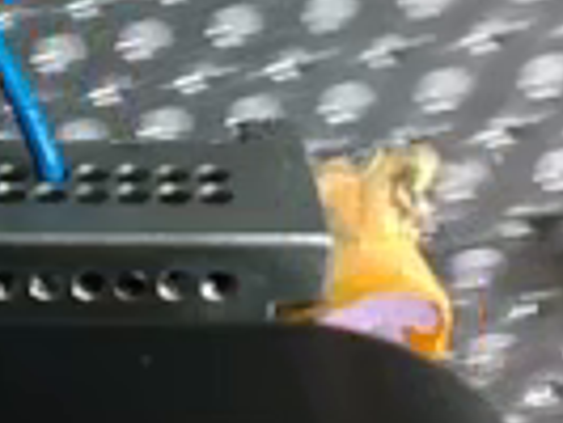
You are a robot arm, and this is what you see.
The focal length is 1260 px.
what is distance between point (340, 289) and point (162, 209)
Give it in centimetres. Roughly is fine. 2 centimetres
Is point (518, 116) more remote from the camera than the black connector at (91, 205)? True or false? True
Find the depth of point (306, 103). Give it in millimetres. 274 millimetres
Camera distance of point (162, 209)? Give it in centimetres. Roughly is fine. 12 centimetres
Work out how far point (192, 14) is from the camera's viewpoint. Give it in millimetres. 269 millimetres
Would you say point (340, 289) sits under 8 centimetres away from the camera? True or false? False
